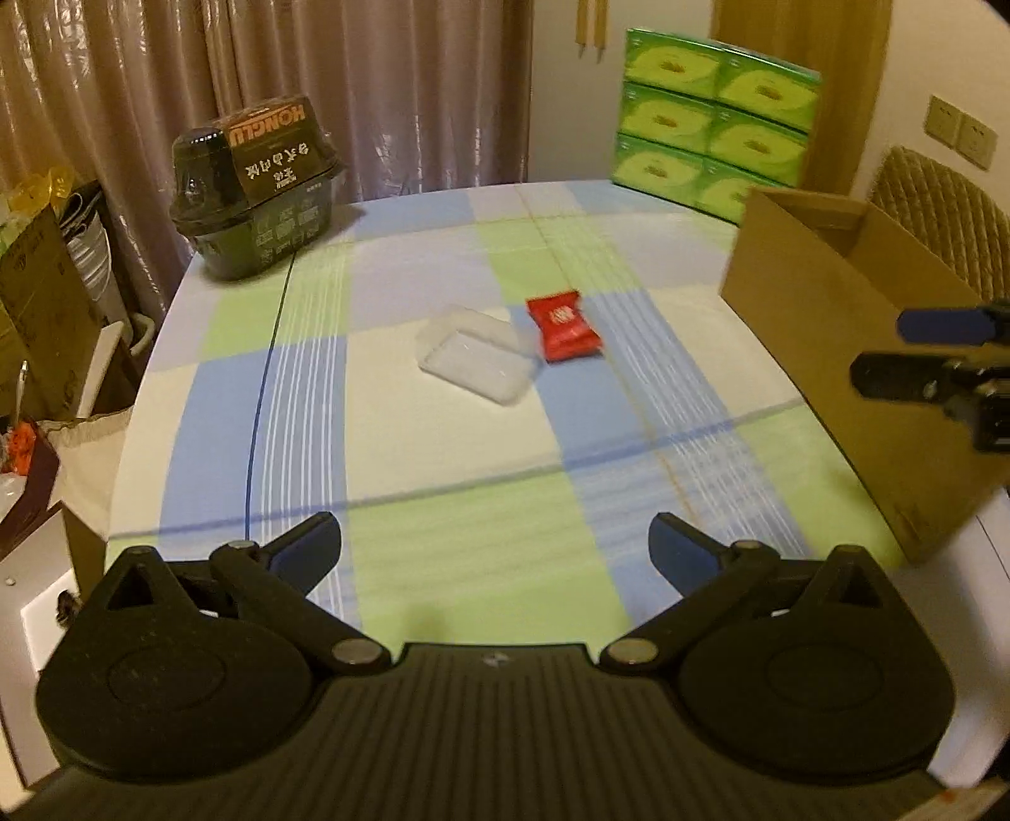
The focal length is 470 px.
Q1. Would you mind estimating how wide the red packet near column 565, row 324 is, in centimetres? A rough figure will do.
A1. 4 centimetres

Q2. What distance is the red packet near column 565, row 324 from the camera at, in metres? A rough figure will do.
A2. 0.38 metres

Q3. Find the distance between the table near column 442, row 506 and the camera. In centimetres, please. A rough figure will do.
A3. 29 centimetres

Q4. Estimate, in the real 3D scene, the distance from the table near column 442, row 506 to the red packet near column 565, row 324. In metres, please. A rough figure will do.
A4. 0.18 metres

